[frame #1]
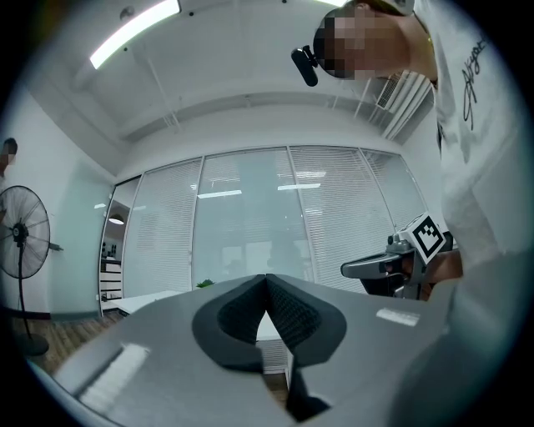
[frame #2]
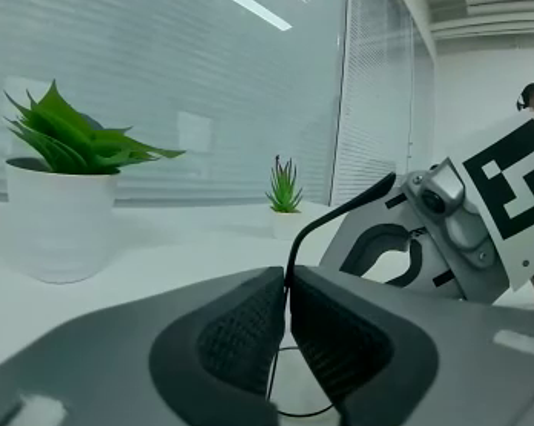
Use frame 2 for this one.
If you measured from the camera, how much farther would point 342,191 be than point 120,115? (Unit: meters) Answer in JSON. {"result_m": 0.58}
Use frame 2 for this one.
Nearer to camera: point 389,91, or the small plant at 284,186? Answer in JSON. {"result": "small plant at 284,186"}
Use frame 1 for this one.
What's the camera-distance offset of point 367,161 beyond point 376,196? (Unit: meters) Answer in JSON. {"result_m": 0.20}
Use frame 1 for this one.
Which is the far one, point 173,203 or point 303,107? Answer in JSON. {"result": "point 303,107"}
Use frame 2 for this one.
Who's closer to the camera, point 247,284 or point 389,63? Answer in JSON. {"result": "point 247,284"}
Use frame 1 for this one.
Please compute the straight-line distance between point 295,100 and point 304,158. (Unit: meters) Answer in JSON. {"result_m": 1.58}
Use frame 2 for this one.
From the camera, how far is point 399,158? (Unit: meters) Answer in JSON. {"result_m": 1.42}
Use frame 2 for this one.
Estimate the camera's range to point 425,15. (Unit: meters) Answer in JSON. {"result_m": 1.56}
